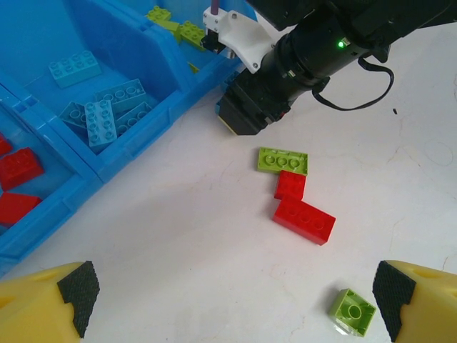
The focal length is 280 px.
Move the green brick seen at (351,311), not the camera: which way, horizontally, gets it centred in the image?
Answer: left
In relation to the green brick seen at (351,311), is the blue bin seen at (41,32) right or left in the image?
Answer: left
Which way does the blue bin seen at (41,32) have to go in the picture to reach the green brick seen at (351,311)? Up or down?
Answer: down
